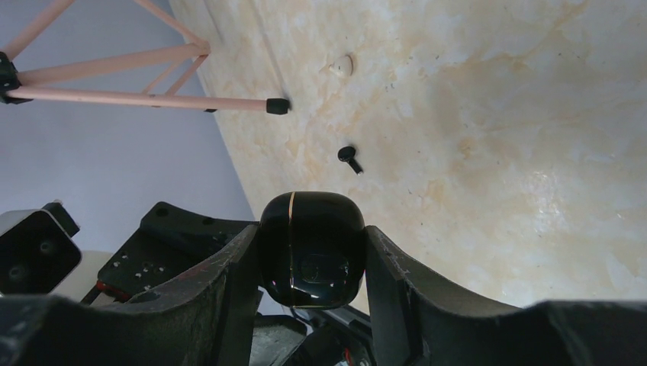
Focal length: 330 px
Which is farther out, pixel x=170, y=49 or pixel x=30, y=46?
pixel x=30, y=46

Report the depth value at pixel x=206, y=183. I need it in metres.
roughly 0.75 meters

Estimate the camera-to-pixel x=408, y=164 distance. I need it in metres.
roughly 0.27 meters

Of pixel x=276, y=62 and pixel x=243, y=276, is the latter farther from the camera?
no

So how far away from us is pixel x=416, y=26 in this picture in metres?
roughly 0.21 meters

